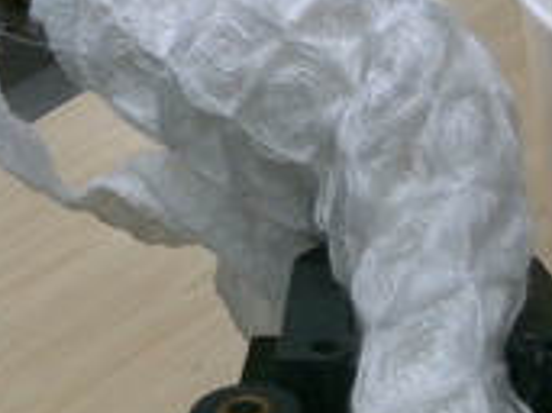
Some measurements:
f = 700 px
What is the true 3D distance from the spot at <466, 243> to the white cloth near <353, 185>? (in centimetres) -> 1.4
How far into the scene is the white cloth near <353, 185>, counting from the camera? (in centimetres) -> 8.0
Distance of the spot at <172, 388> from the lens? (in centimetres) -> 26.2
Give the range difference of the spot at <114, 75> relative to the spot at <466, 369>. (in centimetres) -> 2.2
